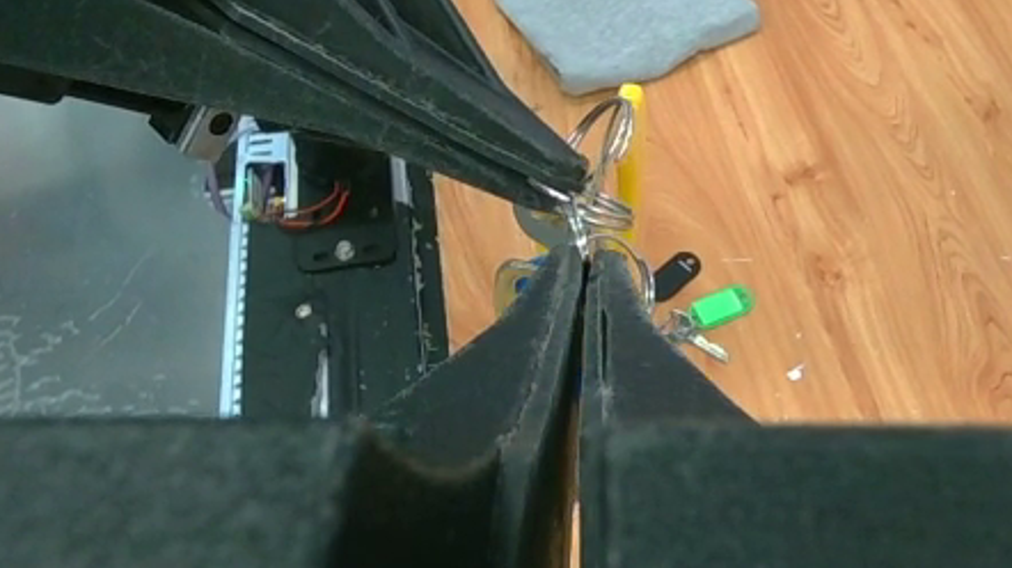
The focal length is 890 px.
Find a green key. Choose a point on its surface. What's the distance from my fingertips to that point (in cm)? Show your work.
Where the fingertips would meet: at (586, 272), depth ≈ 14.9 cm
Green key: at (726, 303), depth ≈ 62.5 cm
Forward = object depth - fingertip depth = 62.5 - 14.9 = 47.6 cm
Right of the fingertips ≈ 7.8 cm
Down from the fingertips ≈ 8.5 cm
Distance = √(forward² + right² + down²) = √(47.6² + 7.8² + 8.5²) = 49.0 cm
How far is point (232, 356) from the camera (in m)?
0.59
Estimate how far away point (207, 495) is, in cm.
3.2
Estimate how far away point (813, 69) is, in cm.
77.3
